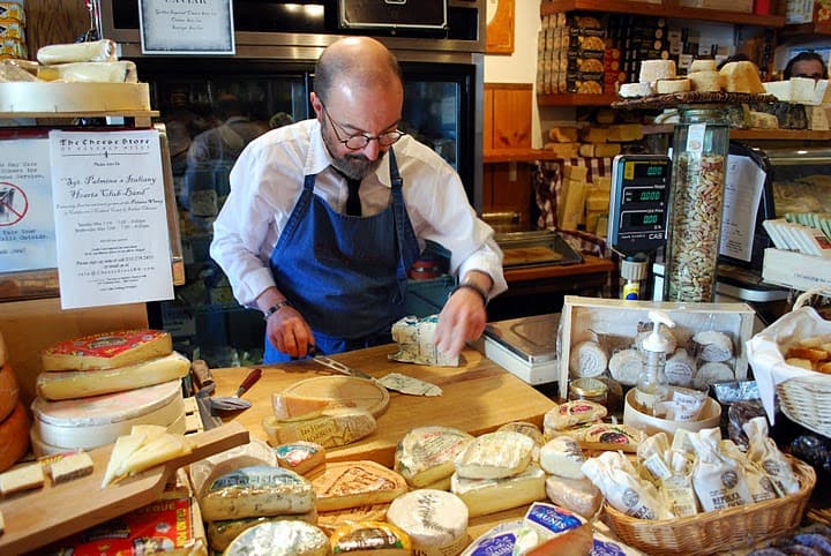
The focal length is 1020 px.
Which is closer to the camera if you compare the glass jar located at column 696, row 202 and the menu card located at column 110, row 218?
menu card
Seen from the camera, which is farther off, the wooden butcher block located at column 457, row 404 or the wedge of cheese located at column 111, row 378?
wooden butcher block
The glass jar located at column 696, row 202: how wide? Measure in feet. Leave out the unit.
0.3
